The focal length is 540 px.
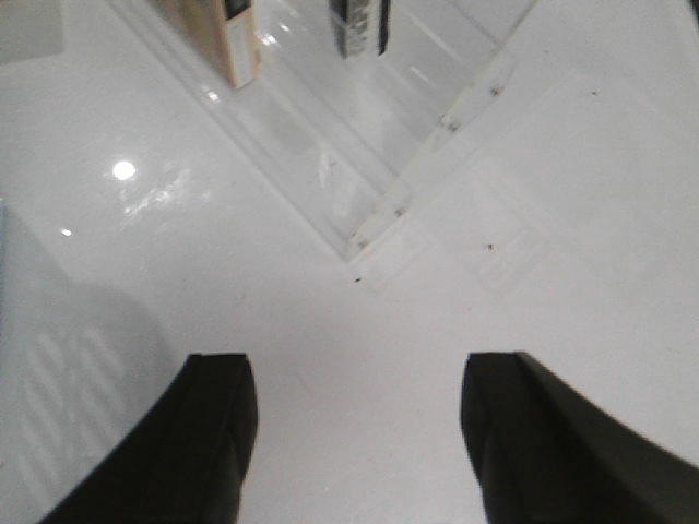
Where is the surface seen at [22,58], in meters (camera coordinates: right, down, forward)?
(-0.225, -0.133, 0.377)

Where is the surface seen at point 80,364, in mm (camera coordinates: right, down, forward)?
(-153, 66, 312)

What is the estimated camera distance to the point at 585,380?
325mm

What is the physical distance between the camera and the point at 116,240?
0.34 m

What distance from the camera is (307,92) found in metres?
0.38

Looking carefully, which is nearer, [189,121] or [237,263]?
[237,263]

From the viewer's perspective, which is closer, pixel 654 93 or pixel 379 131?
pixel 379 131

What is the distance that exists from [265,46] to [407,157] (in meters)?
0.13

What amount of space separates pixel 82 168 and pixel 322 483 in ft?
0.81

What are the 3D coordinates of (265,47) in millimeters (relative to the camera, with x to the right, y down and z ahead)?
(-58, -145, 389)

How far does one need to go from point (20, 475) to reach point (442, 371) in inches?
9.46

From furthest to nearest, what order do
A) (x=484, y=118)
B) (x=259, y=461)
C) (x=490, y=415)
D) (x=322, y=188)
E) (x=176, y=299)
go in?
1. (x=484, y=118)
2. (x=322, y=188)
3. (x=176, y=299)
4. (x=259, y=461)
5. (x=490, y=415)

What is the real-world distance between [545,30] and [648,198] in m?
0.15

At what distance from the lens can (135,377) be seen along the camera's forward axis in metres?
0.31

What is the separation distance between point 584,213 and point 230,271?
23.6 cm

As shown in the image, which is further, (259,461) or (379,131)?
(379,131)

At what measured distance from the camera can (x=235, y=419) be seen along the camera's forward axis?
0.10 m

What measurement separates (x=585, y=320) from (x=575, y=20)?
23.5cm

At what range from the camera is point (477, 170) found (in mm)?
368

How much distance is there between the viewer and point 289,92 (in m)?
0.38

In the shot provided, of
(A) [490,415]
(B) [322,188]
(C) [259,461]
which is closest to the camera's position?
(A) [490,415]

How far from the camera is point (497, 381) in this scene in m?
0.10

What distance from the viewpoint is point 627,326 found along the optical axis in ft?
1.11
